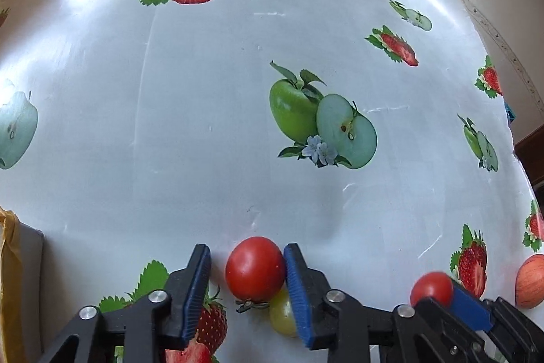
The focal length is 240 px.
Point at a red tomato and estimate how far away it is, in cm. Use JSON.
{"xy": [254, 268], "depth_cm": 10.5}
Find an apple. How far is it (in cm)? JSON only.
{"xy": [341, 125], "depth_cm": 16.1}
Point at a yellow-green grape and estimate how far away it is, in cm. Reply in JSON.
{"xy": [280, 311], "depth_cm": 10.7}
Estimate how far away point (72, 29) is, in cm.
12.5
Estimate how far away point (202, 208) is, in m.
0.13
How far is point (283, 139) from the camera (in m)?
0.15
